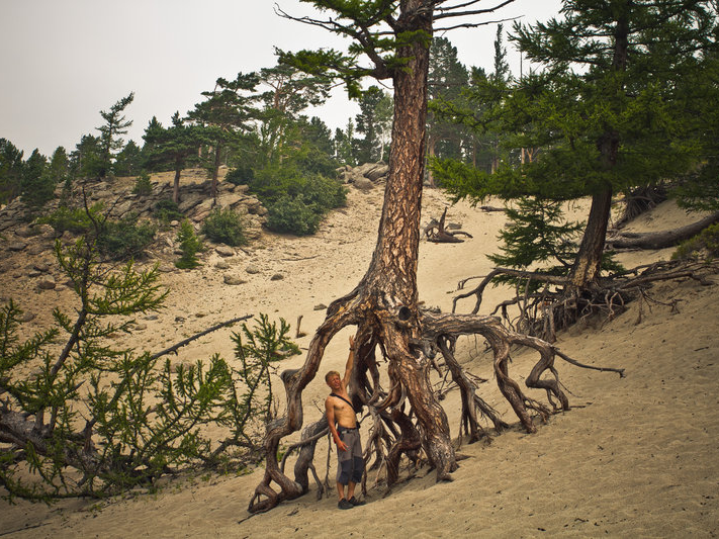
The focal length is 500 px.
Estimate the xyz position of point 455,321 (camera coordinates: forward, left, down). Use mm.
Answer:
(7120, -1374, 736)

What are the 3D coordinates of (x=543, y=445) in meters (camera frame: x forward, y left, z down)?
(6.45, -2.38, 2.28)

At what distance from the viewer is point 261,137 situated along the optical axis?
40.8 m

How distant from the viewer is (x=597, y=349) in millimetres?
11392

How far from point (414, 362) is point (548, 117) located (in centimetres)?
692

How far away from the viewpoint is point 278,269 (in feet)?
102

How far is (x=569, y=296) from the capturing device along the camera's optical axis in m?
12.8

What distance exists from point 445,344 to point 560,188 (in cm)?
635

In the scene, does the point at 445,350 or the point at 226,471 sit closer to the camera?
the point at 445,350

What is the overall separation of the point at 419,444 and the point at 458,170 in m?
6.96

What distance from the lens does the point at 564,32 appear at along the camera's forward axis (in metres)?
12.3

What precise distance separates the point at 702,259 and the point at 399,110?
12196 mm

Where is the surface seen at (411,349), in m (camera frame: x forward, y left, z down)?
(6.40, -0.66, 1.02)

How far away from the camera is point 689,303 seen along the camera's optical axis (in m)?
11.9

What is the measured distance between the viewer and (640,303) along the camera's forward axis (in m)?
11.9

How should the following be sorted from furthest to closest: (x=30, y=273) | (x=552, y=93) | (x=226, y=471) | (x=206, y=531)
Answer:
(x=30, y=273) > (x=552, y=93) > (x=226, y=471) > (x=206, y=531)

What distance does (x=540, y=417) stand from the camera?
7571mm

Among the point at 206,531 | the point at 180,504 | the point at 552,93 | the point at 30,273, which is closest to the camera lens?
the point at 206,531

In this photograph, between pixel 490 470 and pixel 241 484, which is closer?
pixel 490 470

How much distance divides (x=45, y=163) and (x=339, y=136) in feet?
110

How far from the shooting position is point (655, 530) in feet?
12.5

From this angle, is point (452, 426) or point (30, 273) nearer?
point (452, 426)

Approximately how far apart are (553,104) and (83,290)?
990 cm
